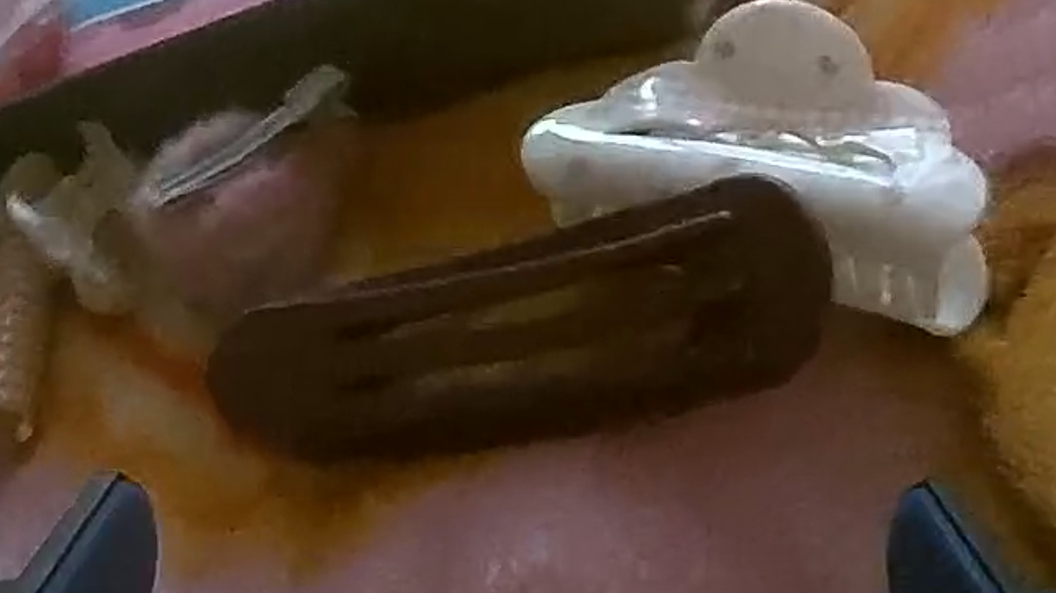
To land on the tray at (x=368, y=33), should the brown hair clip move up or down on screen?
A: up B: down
A: up
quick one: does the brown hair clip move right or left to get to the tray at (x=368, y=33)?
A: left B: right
A: left
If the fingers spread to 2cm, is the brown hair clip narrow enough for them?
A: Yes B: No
B: No
